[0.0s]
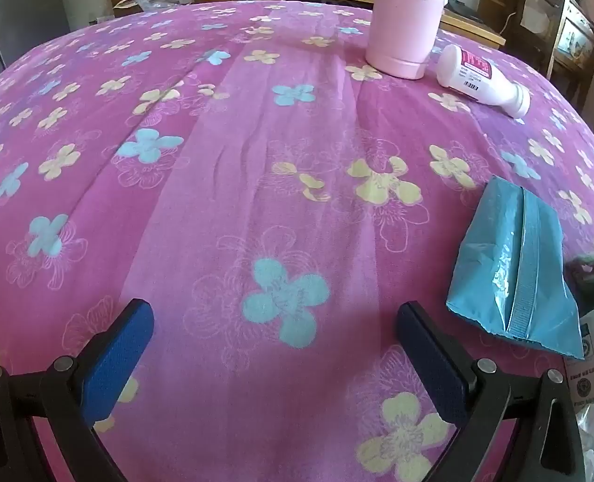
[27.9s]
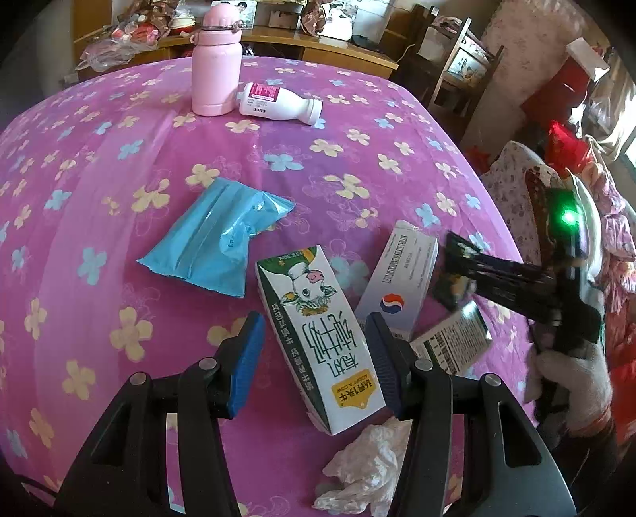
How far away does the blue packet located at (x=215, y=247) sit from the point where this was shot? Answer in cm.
16.0 cm
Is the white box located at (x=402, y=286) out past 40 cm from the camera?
No
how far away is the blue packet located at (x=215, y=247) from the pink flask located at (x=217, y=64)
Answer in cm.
24.6 cm
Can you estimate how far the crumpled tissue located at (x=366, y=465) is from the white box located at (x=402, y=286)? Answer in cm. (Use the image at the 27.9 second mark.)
13.9 cm
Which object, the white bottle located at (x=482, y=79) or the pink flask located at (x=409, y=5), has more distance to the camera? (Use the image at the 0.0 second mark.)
The white bottle
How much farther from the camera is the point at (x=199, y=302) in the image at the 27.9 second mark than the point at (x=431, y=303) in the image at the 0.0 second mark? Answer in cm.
4.6 cm
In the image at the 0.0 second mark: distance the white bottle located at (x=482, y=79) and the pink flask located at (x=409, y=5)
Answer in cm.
10.1 cm
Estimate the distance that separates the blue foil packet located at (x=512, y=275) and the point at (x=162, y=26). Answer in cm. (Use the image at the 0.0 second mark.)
54.3 cm
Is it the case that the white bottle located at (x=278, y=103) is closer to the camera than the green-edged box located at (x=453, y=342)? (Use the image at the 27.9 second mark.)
No
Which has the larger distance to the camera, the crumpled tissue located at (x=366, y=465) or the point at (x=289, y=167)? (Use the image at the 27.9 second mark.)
The point at (x=289, y=167)
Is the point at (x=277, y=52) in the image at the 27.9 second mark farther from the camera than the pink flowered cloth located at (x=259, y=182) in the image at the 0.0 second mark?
Yes
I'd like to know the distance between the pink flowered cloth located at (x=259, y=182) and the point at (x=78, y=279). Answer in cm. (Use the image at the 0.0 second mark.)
10.9 cm
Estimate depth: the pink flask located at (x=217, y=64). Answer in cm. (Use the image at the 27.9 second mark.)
21.4 cm
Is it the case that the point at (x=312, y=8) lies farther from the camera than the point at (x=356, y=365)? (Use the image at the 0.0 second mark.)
Yes
